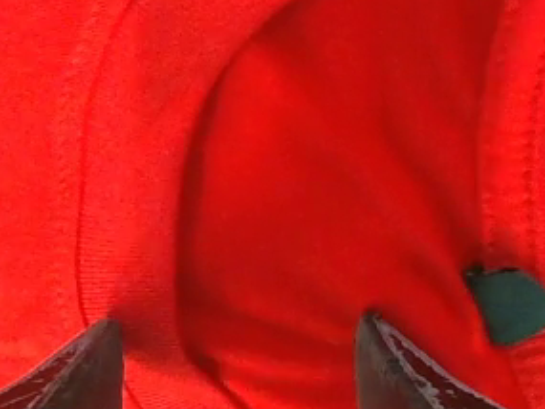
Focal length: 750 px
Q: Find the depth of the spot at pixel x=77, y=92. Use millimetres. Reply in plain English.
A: 134 millimeters or so.
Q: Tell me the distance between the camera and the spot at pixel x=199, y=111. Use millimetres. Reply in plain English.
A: Somewhere near 130 millimeters.
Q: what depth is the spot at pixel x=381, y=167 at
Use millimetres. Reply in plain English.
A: I'd say 133 millimeters.
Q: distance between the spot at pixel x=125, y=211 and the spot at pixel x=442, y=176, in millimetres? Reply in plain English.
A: Approximately 58 millimeters.
